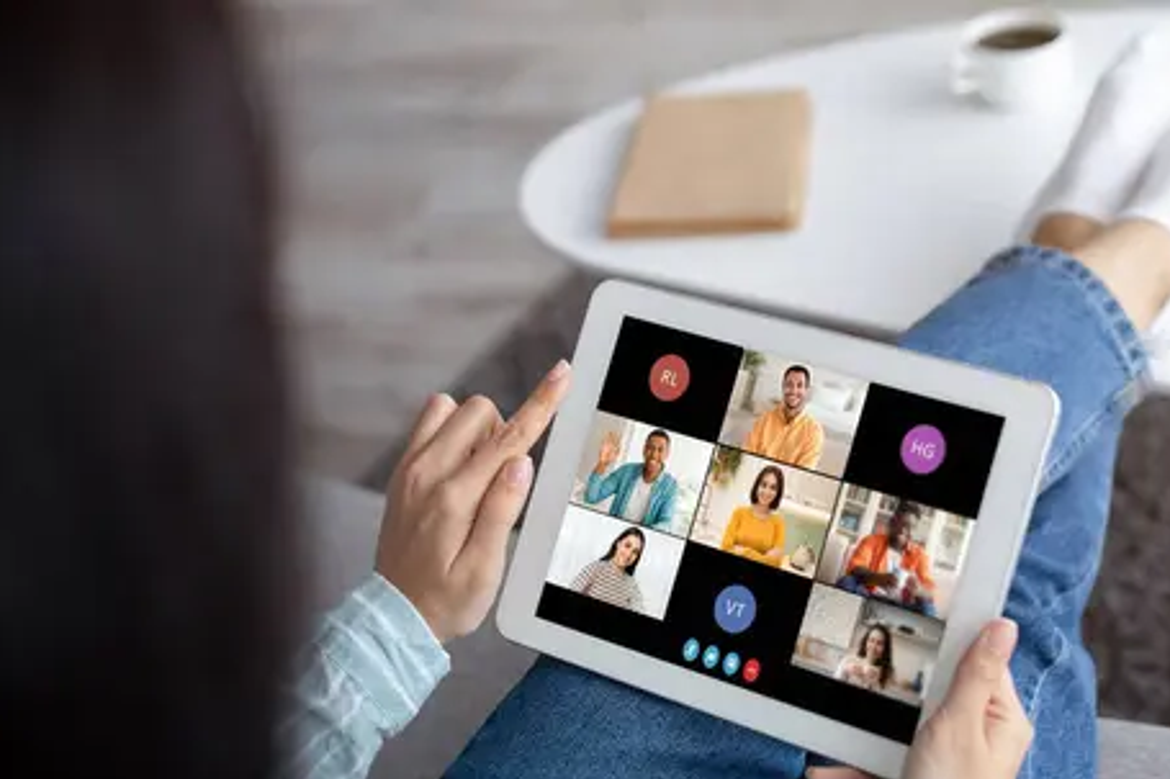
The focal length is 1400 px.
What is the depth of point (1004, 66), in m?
1.203
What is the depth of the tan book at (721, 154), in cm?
119.2
